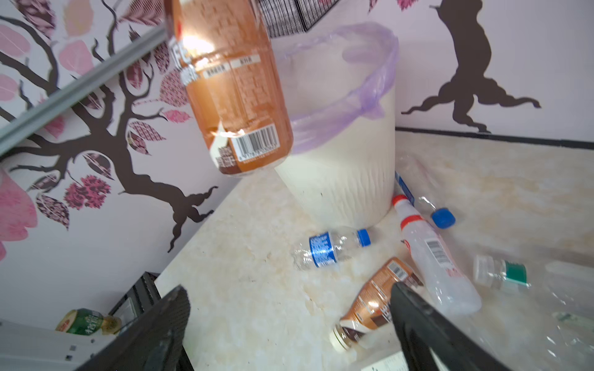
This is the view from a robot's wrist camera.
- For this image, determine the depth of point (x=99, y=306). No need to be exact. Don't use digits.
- Fifty-nine centimetres.
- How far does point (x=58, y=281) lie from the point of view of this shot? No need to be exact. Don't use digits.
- Fifty-two centimetres.
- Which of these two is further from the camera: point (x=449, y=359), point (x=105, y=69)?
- Point (x=105, y=69).
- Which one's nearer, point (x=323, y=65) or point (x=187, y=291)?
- Point (x=323, y=65).
